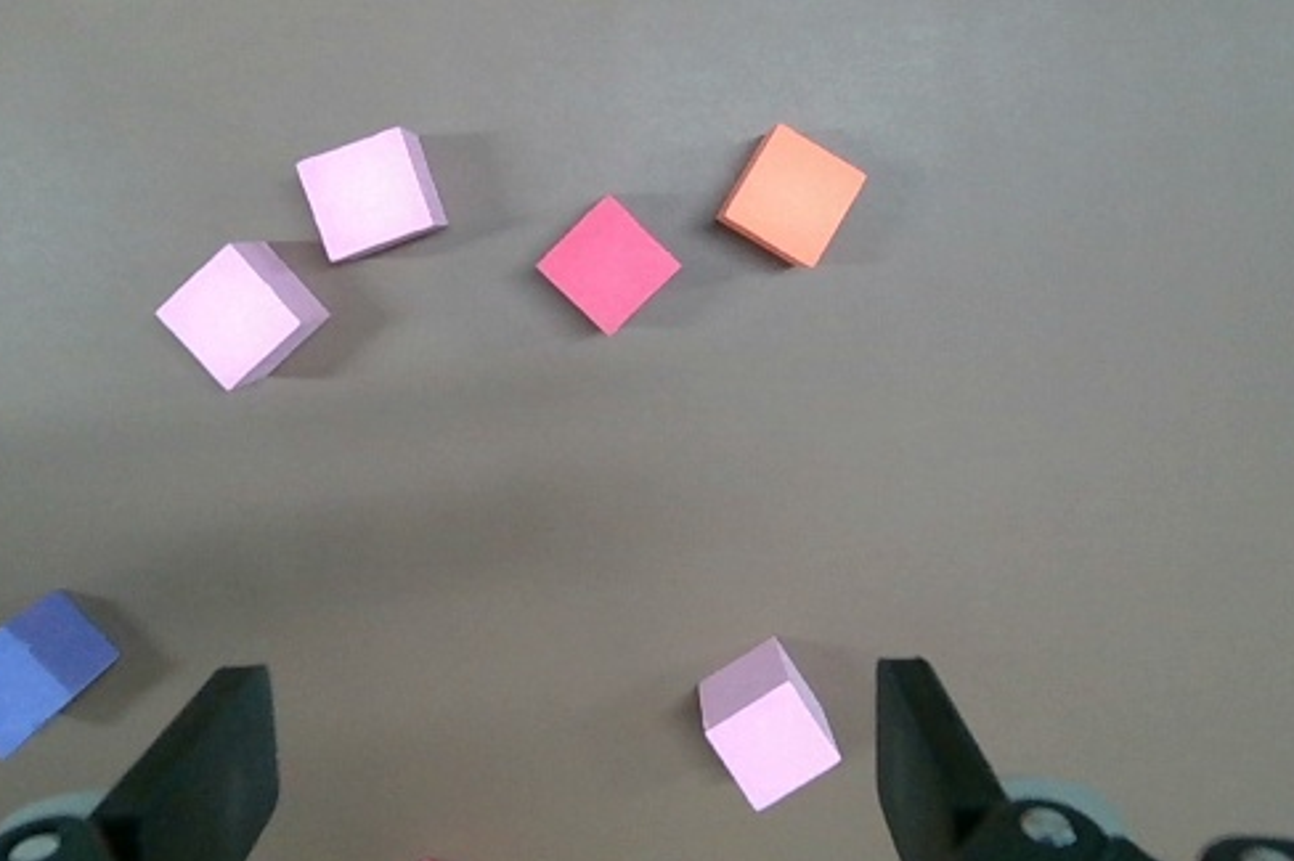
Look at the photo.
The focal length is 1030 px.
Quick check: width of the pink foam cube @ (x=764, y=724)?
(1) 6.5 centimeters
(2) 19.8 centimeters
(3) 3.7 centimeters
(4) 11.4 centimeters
(1) 6.5 centimeters
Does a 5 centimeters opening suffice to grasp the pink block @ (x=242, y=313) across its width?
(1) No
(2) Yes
(1) No
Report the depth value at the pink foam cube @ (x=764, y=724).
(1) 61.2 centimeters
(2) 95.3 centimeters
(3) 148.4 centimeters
(1) 61.2 centimeters
